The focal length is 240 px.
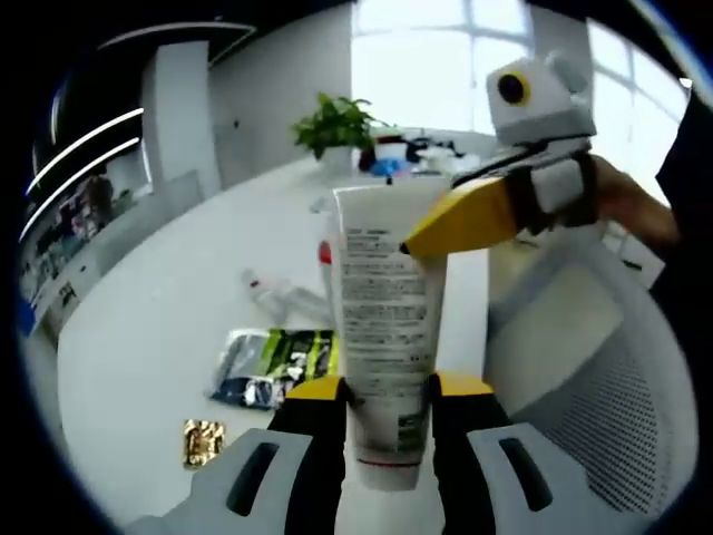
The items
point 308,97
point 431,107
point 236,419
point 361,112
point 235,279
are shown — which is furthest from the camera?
point 308,97

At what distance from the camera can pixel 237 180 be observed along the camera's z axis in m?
2.637

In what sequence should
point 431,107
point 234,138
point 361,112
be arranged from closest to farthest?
1. point 361,112
2. point 431,107
3. point 234,138

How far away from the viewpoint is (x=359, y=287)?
93 millimetres

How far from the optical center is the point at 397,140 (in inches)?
40.11

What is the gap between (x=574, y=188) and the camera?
0.074 m

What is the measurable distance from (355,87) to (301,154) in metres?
0.953

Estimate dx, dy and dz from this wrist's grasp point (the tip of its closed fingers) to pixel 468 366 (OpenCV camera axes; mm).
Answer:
(100, 50, 109)

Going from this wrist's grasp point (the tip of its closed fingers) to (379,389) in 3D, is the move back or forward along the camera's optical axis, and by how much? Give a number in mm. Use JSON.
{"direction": "back", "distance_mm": 21}

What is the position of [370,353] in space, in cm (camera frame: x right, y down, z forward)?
(-0.4, 3.5, 10.1)

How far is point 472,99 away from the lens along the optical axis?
155.7cm

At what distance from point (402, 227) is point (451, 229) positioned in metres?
0.019

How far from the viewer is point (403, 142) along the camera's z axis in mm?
1068

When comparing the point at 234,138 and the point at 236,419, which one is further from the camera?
the point at 234,138

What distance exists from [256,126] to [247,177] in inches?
28.54

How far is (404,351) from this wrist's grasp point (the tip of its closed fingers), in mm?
31

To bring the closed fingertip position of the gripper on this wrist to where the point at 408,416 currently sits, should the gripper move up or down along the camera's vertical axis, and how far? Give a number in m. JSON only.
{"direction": "down", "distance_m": 0.018}

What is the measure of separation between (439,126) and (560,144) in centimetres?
217.9

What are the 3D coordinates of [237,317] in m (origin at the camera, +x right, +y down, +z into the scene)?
(-0.208, 0.062, 0.298)

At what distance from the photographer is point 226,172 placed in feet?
8.486

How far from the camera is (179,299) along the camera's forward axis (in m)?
0.325

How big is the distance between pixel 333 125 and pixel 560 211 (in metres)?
0.923

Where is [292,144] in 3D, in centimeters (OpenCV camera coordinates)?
(-97.0, -144.6, 221.1)

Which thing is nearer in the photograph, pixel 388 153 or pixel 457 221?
pixel 457 221

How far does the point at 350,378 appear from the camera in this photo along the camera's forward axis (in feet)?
0.347

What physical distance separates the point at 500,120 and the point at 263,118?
9.607 ft

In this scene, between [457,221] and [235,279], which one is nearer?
[457,221]
